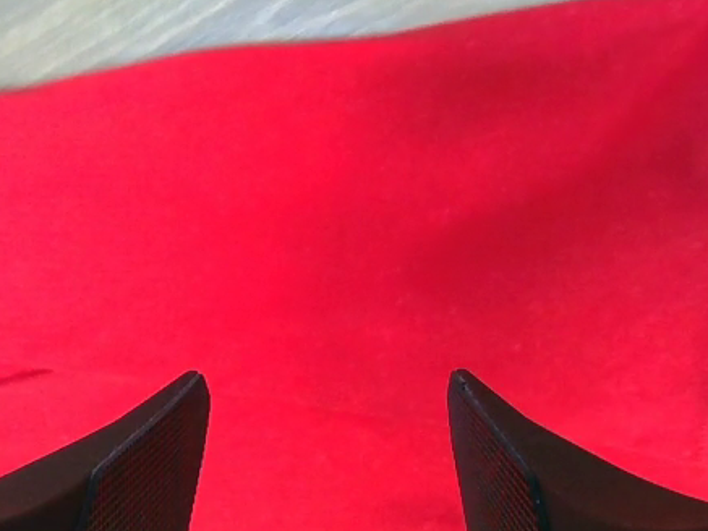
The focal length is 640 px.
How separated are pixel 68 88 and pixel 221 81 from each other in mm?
65

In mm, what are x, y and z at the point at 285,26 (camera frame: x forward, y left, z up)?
(213, 22, 78)

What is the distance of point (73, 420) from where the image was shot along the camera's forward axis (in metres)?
0.299

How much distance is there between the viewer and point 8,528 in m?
0.062

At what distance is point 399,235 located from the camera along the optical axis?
0.723 feet

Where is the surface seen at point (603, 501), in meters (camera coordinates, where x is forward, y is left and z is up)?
(0.072, -0.029, -0.027)

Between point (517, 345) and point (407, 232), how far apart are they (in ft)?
0.179

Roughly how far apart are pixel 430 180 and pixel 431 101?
0.99 inches

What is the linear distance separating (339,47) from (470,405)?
5.24 inches

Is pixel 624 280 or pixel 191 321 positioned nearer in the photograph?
pixel 624 280

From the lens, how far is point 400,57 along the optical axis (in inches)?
7.95

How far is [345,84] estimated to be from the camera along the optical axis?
0.210 metres

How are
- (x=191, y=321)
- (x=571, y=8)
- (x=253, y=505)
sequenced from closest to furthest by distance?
(x=571, y=8) → (x=191, y=321) → (x=253, y=505)

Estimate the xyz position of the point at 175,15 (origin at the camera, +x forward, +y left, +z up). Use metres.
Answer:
(0.223, 0.062, 0.086)

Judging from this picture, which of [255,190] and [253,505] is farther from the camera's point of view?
[253,505]

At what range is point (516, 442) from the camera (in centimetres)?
9.7

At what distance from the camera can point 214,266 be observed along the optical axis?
0.247 m

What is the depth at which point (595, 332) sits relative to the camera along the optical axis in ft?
0.687

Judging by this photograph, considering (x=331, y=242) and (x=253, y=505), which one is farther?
(x=253, y=505)

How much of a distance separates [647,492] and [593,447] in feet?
0.522

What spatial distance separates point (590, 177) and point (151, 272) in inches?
6.62

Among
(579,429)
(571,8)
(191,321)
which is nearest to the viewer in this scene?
(571,8)

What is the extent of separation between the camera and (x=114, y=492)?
88 mm
